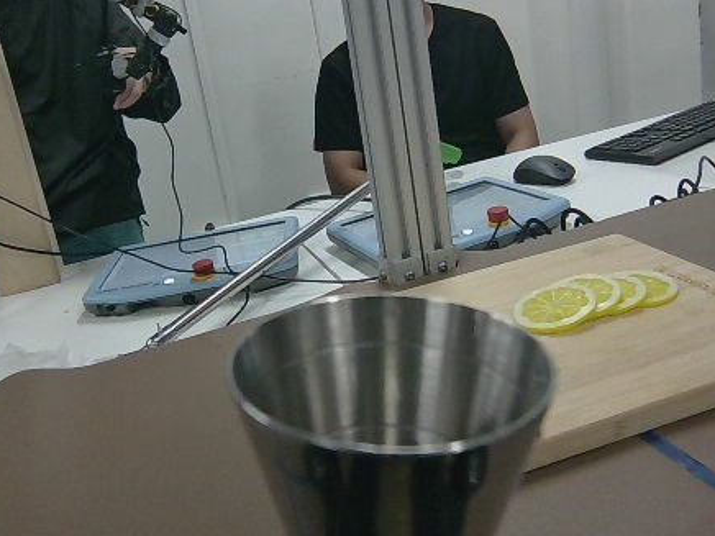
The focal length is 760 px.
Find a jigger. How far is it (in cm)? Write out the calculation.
Position in the image: (391, 504)
Endpoints: (255, 448), (528, 448)
Apparent span = 528 - 255 = 273 px
Real span: about 6.0 cm
Distance from the camera = focal length * real span / apparent span = 760 * 6.0 / 273 = 16.7 cm
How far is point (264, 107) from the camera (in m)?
2.59
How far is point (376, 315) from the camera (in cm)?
21.6
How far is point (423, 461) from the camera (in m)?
0.15
